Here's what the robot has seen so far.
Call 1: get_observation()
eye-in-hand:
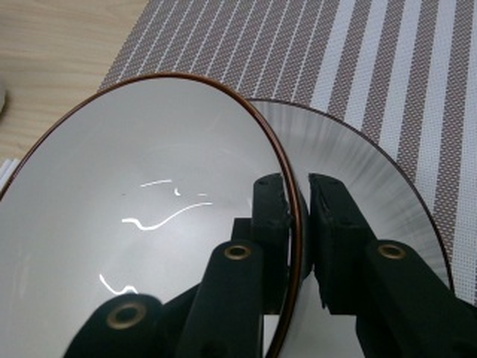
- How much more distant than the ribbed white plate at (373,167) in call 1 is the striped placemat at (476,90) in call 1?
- 3.0 cm
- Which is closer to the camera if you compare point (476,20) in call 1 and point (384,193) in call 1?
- point (384,193) in call 1
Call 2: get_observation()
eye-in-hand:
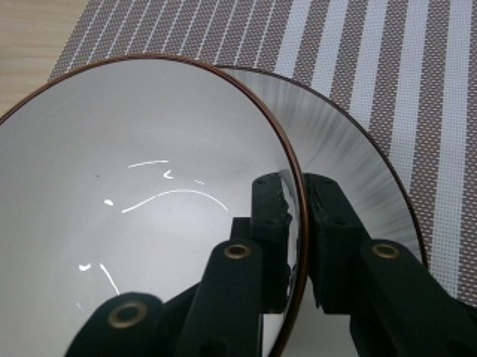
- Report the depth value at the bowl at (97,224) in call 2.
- 13.9 cm
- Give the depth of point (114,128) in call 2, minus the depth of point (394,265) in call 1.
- 5.7 cm
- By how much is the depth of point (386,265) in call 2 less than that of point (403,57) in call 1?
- 13.8 cm
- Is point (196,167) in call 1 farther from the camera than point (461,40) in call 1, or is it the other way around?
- point (461,40) in call 1
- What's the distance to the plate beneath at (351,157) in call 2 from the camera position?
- 11.5 cm
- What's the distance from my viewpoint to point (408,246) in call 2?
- 9.1 cm
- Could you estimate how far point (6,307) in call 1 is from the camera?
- 10.4 cm
